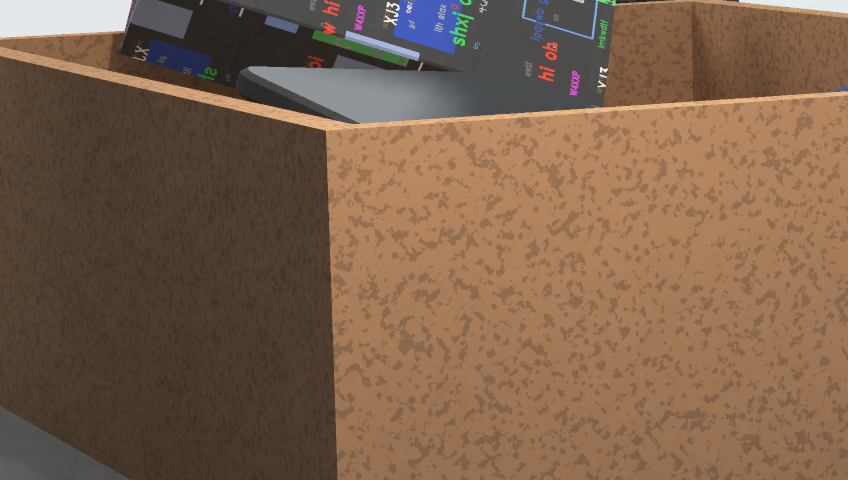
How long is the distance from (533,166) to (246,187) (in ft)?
0.281

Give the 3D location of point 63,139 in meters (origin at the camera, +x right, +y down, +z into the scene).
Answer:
(-0.113, -0.031, 1.148)

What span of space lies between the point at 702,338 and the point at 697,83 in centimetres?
42.8

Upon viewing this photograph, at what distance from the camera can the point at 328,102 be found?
1097 millimetres

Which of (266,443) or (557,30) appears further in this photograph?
(557,30)

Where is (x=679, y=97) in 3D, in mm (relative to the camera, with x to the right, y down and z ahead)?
(96, -54, 1389)

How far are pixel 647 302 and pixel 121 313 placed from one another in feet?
0.676

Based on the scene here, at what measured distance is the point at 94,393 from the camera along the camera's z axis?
3.729ft

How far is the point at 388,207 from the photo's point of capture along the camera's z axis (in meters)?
0.931

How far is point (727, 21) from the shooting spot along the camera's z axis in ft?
4.458

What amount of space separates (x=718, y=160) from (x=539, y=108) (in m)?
0.220

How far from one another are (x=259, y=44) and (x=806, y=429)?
355 mm

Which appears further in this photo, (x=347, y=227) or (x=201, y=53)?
(x=201, y=53)

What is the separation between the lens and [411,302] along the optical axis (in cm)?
93.6

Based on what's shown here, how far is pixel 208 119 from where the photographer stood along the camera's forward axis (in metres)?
1.011

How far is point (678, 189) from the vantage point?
0.961 metres

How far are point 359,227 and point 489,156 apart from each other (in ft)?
0.129

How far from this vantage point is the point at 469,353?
944mm

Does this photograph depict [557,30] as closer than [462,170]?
No

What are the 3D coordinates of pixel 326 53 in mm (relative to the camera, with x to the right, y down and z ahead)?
(-34, -65, 1276)

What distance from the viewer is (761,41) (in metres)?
1.334
